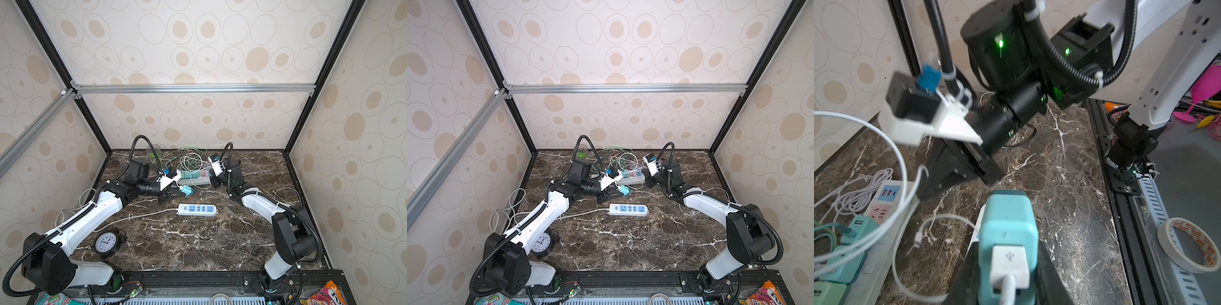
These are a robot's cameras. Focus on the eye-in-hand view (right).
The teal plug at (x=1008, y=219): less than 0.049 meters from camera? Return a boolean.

false

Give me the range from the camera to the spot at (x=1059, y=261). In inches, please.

About 13.0 inches from the camera.

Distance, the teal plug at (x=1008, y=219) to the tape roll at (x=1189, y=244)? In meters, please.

Just about 0.492 meters.

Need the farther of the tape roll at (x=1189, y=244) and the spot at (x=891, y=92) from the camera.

I think the tape roll at (x=1189, y=244).

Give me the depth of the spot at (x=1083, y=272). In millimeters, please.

I'd say 325 millimeters.

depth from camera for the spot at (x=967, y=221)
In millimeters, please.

Its depth is about 355 millimeters.

